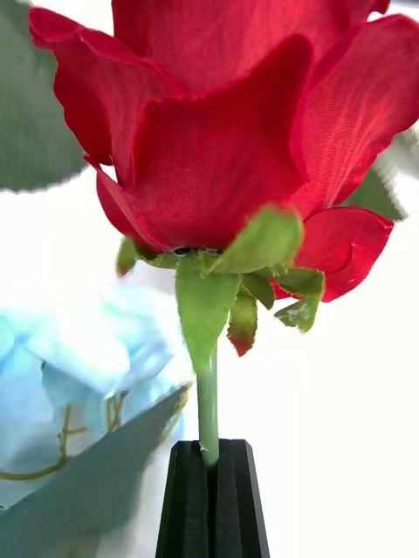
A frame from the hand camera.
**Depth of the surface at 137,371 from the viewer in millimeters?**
Approx. 162 mm.

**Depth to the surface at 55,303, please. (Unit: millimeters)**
Approx. 163 mm.

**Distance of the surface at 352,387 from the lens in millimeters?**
Approx. 170 mm.

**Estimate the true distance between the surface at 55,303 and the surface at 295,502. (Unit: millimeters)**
Approx. 147 mm.

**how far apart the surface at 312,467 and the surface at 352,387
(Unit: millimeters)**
Approx. 43 mm.

